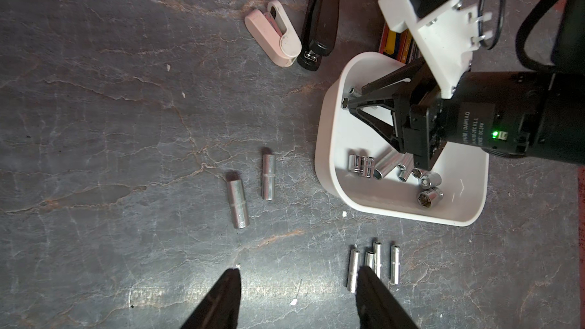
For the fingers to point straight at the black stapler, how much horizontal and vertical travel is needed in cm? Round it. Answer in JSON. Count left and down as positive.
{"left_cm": -2, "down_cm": -9}
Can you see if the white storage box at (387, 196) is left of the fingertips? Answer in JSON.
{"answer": false}
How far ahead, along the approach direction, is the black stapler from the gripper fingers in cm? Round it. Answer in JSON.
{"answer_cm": 21}
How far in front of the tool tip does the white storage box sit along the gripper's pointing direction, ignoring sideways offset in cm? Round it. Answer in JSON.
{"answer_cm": 19}
